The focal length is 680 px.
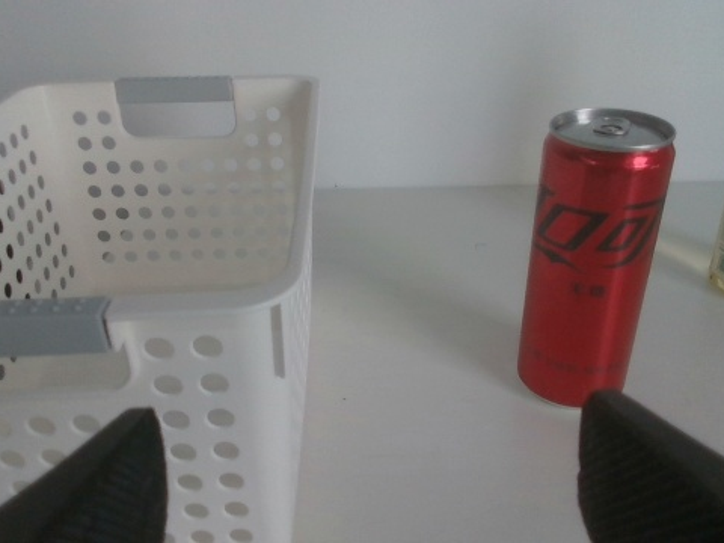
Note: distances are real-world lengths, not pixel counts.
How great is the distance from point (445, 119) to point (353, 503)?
373mm

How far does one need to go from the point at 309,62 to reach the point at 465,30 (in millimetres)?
129

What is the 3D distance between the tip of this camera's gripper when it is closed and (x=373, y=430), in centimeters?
25.0

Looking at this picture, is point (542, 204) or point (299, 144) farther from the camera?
point (299, 144)

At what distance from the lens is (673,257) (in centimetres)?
53.7

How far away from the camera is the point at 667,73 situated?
579mm

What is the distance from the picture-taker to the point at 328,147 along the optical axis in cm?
60.3

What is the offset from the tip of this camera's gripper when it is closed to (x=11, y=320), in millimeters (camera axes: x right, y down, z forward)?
(-104, -17, 77)

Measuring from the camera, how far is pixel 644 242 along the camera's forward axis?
0.314m

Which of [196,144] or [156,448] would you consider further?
[196,144]

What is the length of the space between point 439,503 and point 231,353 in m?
0.155

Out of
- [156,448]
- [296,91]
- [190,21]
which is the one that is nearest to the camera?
[156,448]

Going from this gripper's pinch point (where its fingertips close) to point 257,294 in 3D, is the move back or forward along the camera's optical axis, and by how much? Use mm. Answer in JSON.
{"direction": "forward", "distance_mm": 82}

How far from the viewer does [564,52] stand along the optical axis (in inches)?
22.40

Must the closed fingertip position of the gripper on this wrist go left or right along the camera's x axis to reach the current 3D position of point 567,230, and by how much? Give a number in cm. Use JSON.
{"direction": "right", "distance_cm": 9.1}

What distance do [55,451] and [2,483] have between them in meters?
0.026

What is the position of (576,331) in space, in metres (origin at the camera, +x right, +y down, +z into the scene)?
(0.105, 0.029, 0.336)

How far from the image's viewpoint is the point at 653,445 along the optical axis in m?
0.094

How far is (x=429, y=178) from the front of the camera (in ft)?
2.065

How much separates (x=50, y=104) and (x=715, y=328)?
444mm

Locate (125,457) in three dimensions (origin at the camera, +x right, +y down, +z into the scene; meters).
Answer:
(-0.035, 0.027, 0.100)

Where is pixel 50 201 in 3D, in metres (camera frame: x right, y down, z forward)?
(-0.196, -0.044, 0.431)

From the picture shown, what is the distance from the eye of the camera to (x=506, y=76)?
57.8 cm

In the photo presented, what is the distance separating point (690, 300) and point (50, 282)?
0.426 meters

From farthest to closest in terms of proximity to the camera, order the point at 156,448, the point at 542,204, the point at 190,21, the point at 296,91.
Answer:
the point at 190,21
the point at 296,91
the point at 542,204
the point at 156,448

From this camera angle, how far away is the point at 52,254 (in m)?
0.432
